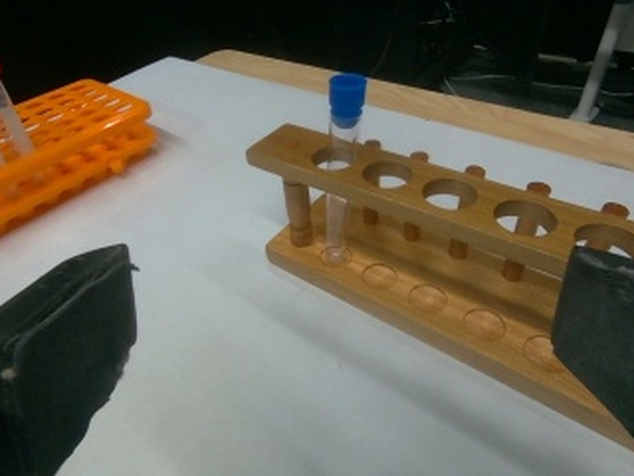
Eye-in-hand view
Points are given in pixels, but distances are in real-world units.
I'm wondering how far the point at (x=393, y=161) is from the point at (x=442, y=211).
It comes to 0.040 metres.
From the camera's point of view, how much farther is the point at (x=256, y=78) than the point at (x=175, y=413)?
Looks like 0.305 metres.
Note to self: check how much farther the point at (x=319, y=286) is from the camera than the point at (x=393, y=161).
About 0.057 metres further away.
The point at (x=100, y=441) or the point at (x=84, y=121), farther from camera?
It's the point at (x=84, y=121).
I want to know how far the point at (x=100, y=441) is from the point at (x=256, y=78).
Roughly 0.429 metres in a straight line.
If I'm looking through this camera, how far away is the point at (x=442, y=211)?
Close to 0.179 metres.
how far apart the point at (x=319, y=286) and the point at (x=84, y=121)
It's about 0.256 metres.
